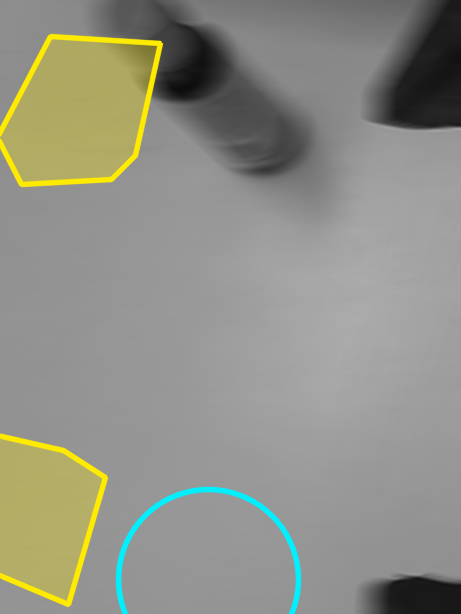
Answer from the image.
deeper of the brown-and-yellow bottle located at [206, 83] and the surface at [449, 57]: the brown-and-yellow bottle located at [206, 83]
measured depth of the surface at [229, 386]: 18 inches
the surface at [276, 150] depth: 17 inches
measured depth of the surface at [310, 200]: 18 inches
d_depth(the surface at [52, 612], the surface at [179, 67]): 5 inches
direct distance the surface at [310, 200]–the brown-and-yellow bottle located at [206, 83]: 4 inches
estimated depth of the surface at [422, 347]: 16 inches
